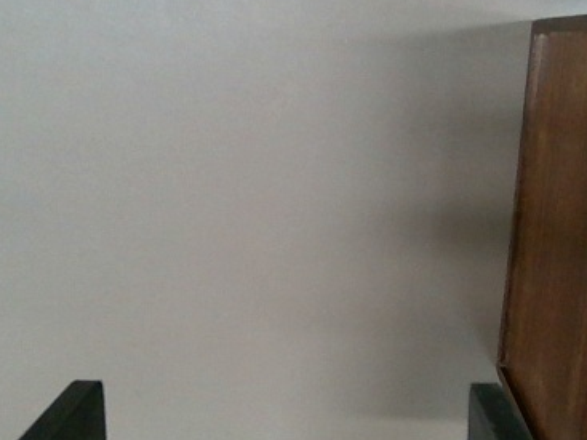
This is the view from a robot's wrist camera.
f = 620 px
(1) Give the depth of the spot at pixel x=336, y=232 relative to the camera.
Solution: 0.608m
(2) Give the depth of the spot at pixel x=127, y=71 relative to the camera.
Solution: 0.584m
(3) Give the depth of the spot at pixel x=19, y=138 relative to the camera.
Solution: 0.611m
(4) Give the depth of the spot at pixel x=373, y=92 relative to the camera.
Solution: 0.567m
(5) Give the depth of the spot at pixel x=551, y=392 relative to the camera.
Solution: 0.467m
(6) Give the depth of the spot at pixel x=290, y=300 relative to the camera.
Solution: 0.632m
